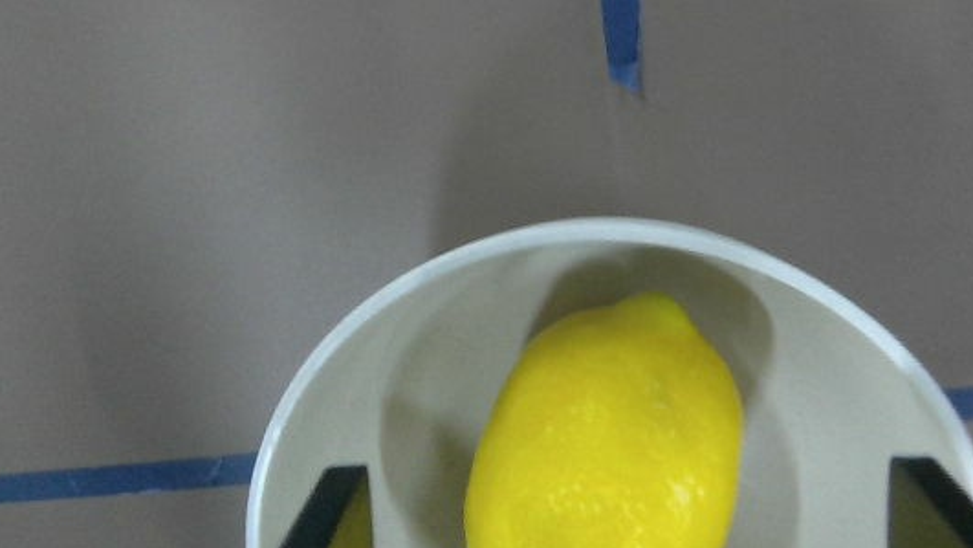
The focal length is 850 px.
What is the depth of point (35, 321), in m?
0.257
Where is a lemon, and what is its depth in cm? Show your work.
Location: (600, 504)
Endpoints: (477, 453), (739, 453)
Size in pixels = 739 - 477 = 262 px
True size ≈ 6.0 cm
Depth = focal length × true size / size in pixels = 850 × 6.0 / 262 = 19.5 cm
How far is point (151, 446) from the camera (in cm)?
26.2
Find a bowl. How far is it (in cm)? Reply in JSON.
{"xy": [396, 389], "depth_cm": 22.2}
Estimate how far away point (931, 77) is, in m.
0.215
